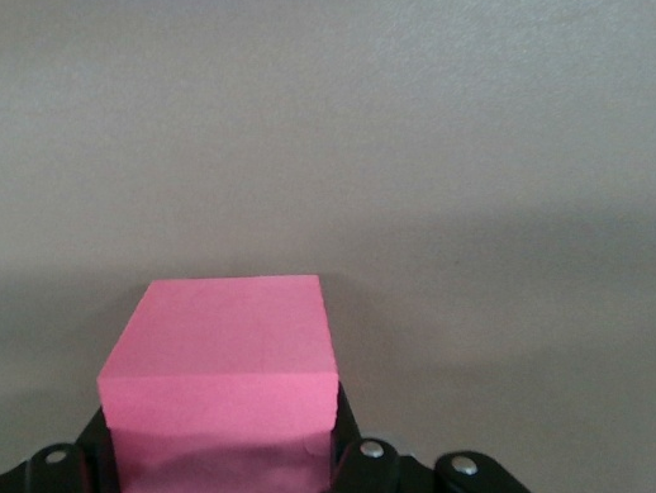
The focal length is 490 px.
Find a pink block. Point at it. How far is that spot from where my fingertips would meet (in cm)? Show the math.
Where the fingertips would meet: at (229, 399), depth ≈ 16.4 cm
Pink block: at (217, 380), depth ≈ 11.6 cm
Ahead = object depth − fingertip depth = 11.6 − 16.4 = -4.8 cm
Right of the fingertips ≈ 0.0 cm
Down from the fingertips ≈ -2.2 cm
Distance = √(ahead² + right² + down²) = √((-4.8)² + 0.0² + (-2.2)²) = 5.3 cm
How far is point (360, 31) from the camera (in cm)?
17.2
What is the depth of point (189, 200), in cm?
18.4
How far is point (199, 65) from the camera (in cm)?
17.7
